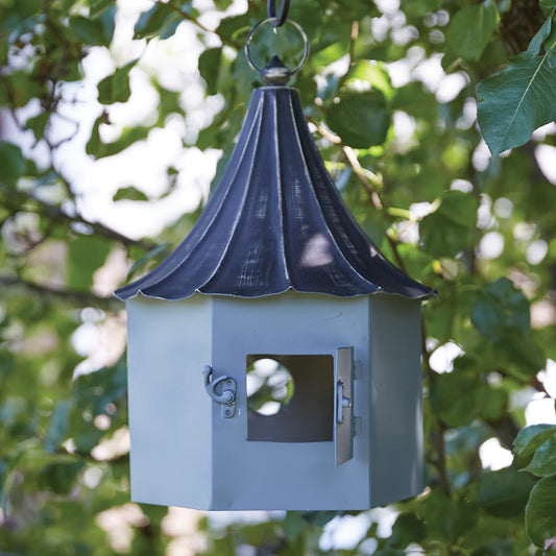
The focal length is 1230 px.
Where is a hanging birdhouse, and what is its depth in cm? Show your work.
Position in the image: (274, 342)
Endpoints: (274, 505), (283, 4)
Size in the image = sqrt((283 - 274)^2 + (505 - 4)^2) = 501 px
True size ≈ 36.6 cm
Distance = focal length * true size / size in the image = 1230 * 36.6 / 501 = 89.9 cm
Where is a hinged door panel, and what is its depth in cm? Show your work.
Position in the image: (343, 405)
Endpoints: (343, 462), (344, 347)
Size in the image = sqrt((344 - 343)^2 + (462 - 347)^2) = 115 px
True size ≈ 8.0 cm
Distance = focal length * true size / size in the image = 1230 * 8.0 / 115 = 85.6 cm
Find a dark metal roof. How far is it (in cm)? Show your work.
Position in the image: (274, 221)
Endpoints: (115, 293), (349, 215)
Size in the image = sqrt((349 - 115)^2 + (293 - 215)^2) = 247 px
True size ≈ 18.5 cm
Distance = focal length * true size / size in the image = 1230 * 18.5 / 247 = 92.1 cm
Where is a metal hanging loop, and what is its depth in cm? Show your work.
Position in the image: (282, 69)
Endpoints: (273, 83), (283, 0)
Size in the image = sqrt((283 - 273)^2 + (83 - 0)^2) = 84 px
True size ≈ 6.5 cm
Distance = focal length * true size / size in the image = 1230 * 6.5 / 84 = 95.2 cm
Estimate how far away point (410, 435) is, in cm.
94.4
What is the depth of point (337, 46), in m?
1.058
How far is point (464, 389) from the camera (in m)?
1.095
